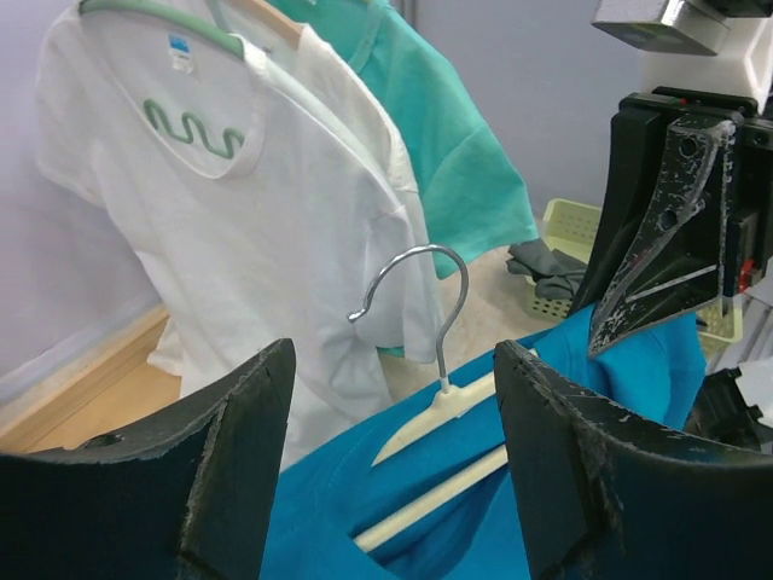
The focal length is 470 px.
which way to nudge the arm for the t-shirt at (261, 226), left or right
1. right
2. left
2. left

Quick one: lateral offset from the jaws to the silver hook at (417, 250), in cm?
1.5 centimetres to the right

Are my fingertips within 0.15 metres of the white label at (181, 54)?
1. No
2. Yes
1. No

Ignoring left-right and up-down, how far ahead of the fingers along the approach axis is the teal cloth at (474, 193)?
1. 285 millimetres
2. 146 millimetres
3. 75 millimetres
1. 285 millimetres

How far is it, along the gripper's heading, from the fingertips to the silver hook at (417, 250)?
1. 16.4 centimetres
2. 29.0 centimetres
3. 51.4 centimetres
1. 16.4 centimetres

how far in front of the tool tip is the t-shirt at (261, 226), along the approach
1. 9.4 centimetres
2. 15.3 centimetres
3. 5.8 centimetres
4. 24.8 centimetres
4. 24.8 centimetres

